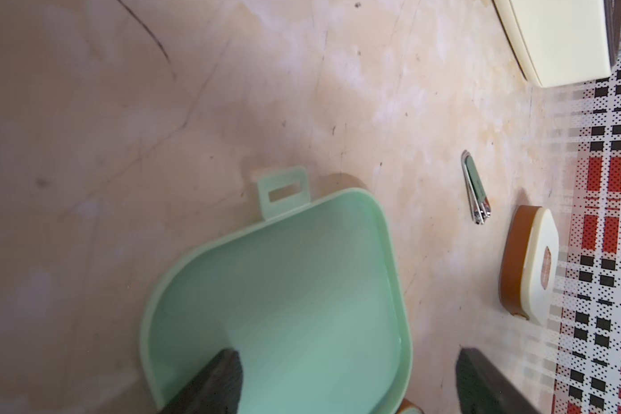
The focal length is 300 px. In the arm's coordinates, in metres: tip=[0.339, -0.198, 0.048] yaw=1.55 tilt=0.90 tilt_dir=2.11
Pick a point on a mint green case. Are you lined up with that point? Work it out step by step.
Mint green case: at (287, 291)
Spot straight below the gripper: (287, 332)
Offset right in the picture ≈ 0.000 m
Offset up in the picture ≈ 0.016 m
Picture right, in the arm's axes = (cos(yaw), sin(yaw)) = (cos(1.55), sin(1.55)) = (0.021, 1.000)
Picture up, in the arm's axes = (-sin(yaw), cos(yaw)) = (-1.000, 0.021)
Move = offset right × picture right + offset up × picture up = 0.000 × (0.021, 1.000) + 0.016 × (-1.000, 0.021) = (-0.016, 0.000) m
Goal = tip + move = (0.339, -0.198) + (-0.016, 0.000) = (0.323, -0.198) m
Length of the move = √((-0.016)² + 0.000²) = 0.016 m
Lined up (within 0.02 m)? 0.016 < 0.02, so yes
